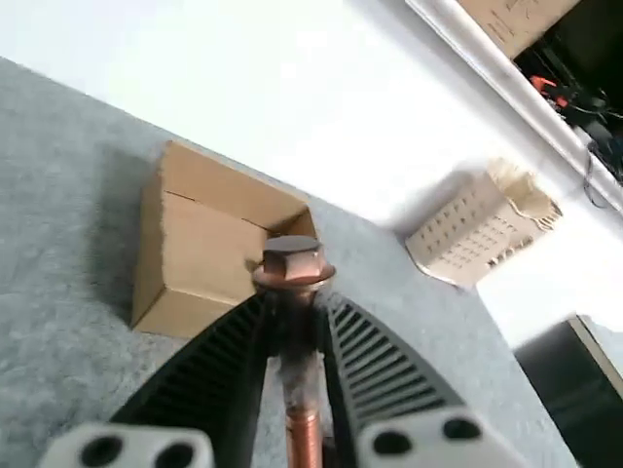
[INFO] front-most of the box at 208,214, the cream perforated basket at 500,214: box
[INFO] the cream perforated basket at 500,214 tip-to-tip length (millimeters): 187
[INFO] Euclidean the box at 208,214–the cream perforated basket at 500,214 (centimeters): 37.2
